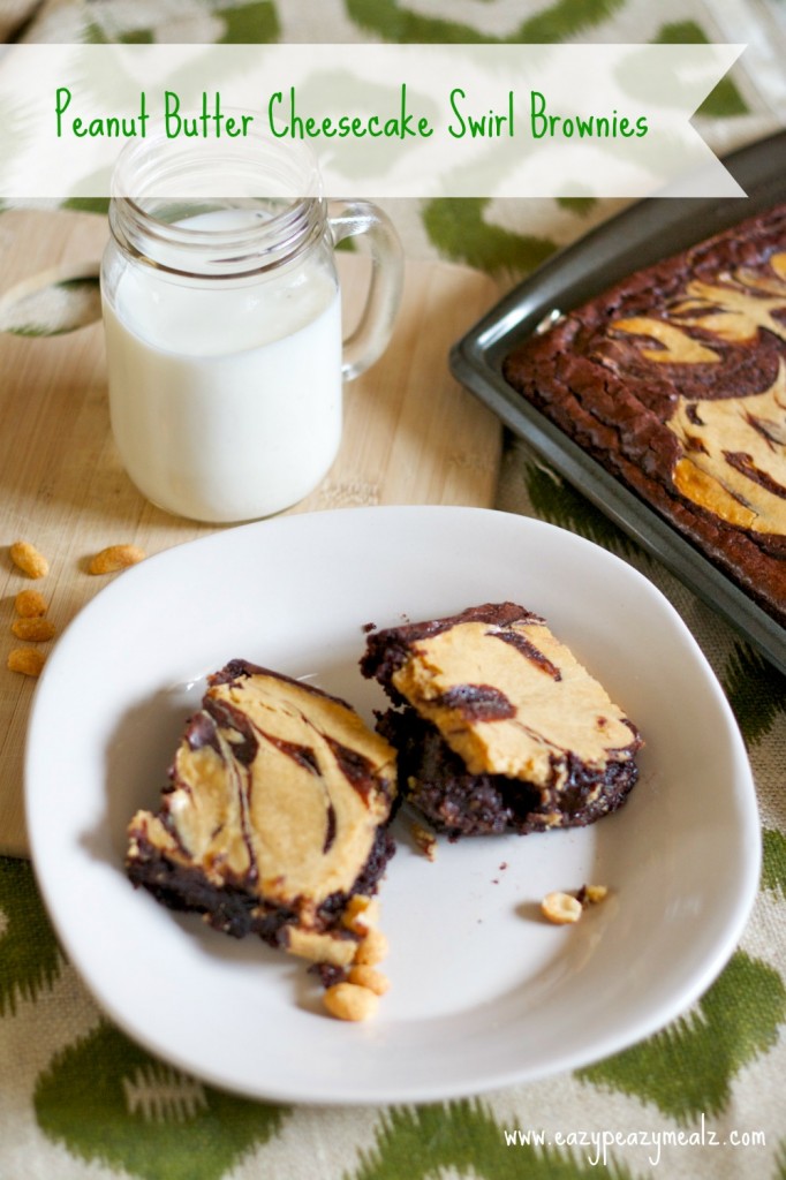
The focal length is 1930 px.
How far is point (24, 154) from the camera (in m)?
0.83
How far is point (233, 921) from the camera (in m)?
0.56
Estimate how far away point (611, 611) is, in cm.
63.3
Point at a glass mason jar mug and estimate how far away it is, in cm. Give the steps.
Position in the image: (233, 324)
Opposite edges: (229, 522), (236, 146)
Size in the image = sqrt((236 - 229)^2 + (522 - 146)^2) = 376 px
Actual size: about 12.5 cm
Depth = focal length * actual size / size in the image = 1930 * 12.5 / 376 = 64.2 cm
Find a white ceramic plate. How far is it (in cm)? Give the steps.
Position in the image: (433, 908)
Opposite edges: (32, 743), (752, 885)
Size in the image = sqrt((752 - 32)^2 + (885 - 743)^2) = 734 px
Actual size: about 22.2 cm
Depth = focal length * actual size / size in the image = 1930 * 22.2 / 734 = 58.4 cm
